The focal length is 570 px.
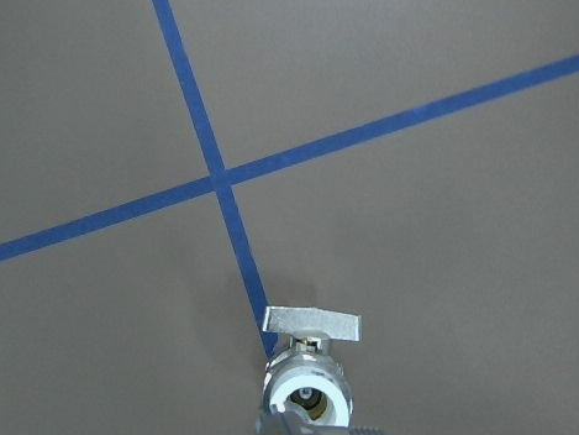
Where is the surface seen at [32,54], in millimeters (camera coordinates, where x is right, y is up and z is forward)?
(-162, 102, 346)

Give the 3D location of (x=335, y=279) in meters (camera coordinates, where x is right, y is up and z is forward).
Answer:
(0.026, -0.036, 0.338)

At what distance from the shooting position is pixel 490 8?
13.53 inches

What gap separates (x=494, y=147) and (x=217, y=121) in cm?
16.4

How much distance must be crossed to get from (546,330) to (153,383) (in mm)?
227

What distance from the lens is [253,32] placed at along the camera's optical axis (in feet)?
1.13

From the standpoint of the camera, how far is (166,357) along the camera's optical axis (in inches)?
13.27

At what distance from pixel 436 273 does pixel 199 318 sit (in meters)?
0.14

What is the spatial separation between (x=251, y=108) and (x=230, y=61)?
32 mm

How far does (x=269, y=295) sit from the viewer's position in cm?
33.8

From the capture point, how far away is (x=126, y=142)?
1.125ft

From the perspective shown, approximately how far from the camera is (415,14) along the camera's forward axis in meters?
0.34

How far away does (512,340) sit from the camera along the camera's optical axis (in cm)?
33.5

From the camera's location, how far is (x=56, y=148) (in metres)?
0.34

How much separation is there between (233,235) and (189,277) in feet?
0.12

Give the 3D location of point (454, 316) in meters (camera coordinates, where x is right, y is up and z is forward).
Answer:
(0.094, -0.057, 0.336)

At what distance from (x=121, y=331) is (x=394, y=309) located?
0.16 m

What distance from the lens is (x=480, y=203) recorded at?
1.111 ft
